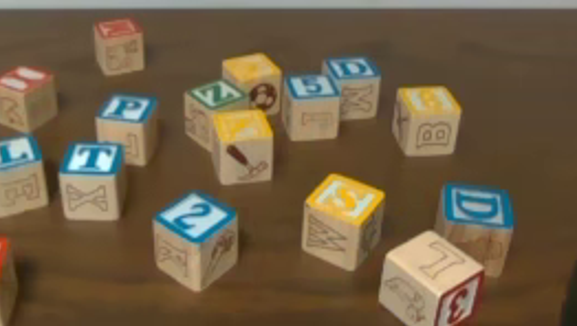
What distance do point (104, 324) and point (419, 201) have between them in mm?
185

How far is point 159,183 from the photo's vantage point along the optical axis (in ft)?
1.333

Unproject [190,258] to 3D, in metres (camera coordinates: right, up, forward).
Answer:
(-0.046, -0.044, 0.331)

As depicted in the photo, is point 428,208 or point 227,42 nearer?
point 428,208

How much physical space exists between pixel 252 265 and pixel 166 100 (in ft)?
0.557

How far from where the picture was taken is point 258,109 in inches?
18.04

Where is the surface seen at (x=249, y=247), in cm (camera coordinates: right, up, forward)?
(-2.1, -4.2, 36.8)

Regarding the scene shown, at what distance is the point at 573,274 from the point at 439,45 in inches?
10.01

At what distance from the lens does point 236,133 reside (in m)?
0.400

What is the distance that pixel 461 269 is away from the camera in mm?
320

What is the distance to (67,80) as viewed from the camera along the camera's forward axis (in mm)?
500

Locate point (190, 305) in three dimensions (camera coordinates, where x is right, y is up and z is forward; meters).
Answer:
(-0.047, -0.065, 0.334)

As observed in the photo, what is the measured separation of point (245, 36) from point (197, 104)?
0.537ft

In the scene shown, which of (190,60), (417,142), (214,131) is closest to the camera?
(214,131)

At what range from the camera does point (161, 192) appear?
1.315ft

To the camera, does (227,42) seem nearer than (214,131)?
No

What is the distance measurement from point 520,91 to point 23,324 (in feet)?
1.201

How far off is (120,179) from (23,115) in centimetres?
10.8

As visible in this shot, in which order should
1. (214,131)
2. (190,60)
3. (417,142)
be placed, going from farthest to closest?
(190,60), (417,142), (214,131)

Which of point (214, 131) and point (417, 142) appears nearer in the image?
point (214, 131)

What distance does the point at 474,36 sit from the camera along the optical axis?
0.592 metres

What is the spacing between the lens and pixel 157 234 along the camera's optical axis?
0.336 meters

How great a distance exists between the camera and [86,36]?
56.0cm
